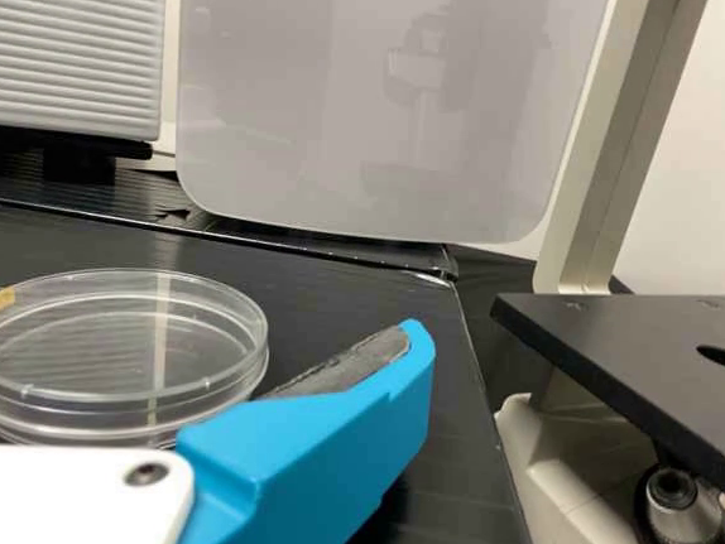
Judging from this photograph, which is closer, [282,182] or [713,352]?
[713,352]

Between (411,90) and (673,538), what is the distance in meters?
0.273

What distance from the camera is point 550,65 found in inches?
13.88

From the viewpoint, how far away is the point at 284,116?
34.8 centimetres

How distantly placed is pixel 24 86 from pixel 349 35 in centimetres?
24.7

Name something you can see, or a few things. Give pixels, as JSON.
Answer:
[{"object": "dish", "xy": [111, 348]}]

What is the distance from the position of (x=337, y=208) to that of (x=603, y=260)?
0.176 metres

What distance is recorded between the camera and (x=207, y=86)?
0.332 m

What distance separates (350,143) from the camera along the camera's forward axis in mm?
364

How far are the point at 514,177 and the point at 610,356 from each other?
0.183 metres

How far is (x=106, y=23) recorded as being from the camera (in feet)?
1.300

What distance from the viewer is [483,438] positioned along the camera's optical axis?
0.639 ft

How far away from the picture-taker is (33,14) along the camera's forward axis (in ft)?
1.237

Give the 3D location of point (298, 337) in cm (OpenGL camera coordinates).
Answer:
(-2.9, -3.0, -25.1)

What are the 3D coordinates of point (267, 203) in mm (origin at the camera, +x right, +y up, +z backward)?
(-66, 47, -377)

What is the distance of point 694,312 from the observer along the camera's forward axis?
304mm

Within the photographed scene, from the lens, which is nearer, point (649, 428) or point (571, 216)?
point (649, 428)

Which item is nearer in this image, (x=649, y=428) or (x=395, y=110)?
(x=649, y=428)
